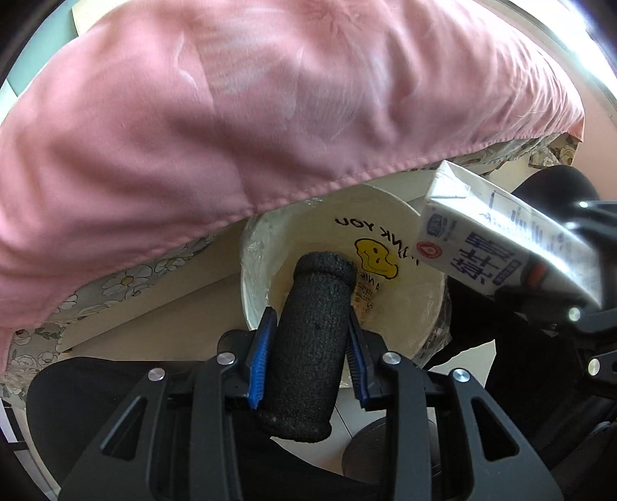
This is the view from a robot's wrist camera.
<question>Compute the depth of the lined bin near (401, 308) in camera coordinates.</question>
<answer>It's about 12.8 inches away.</answer>
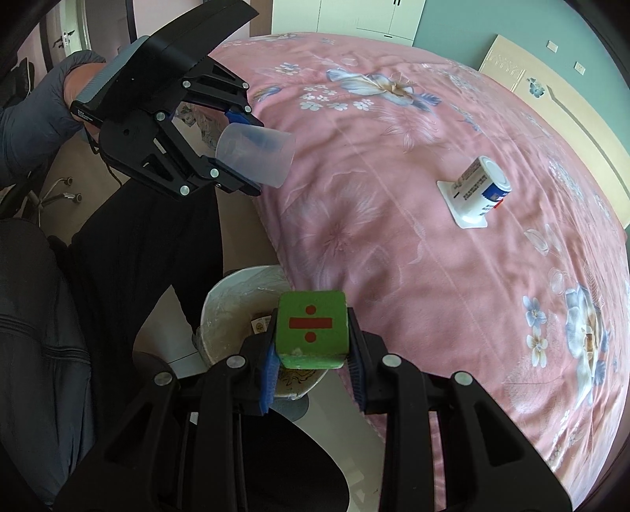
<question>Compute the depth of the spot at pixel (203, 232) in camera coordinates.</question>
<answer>It's about 16.3 inches away.</answer>
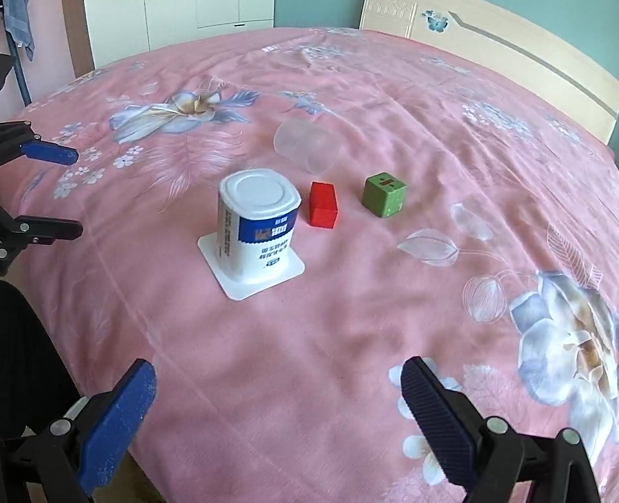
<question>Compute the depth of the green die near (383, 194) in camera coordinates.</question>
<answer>It's about 10.7 inches away.</answer>
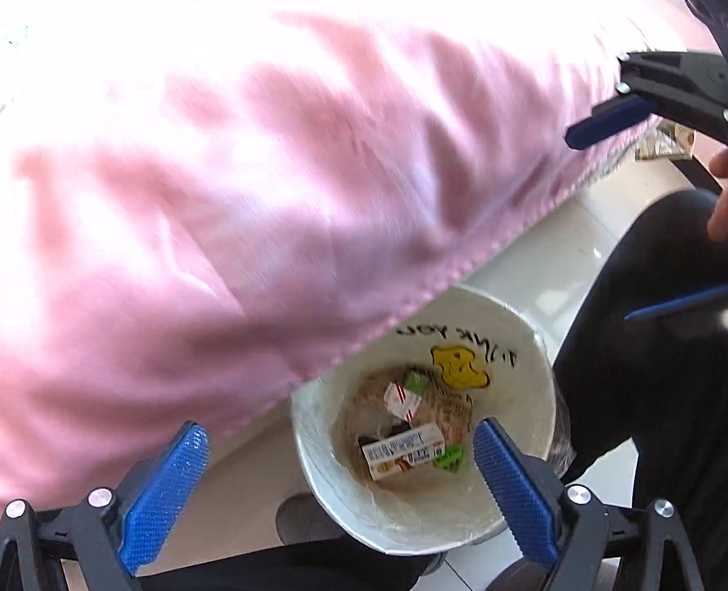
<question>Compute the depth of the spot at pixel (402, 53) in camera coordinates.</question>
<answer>It's about 4.6 inches away.</answer>
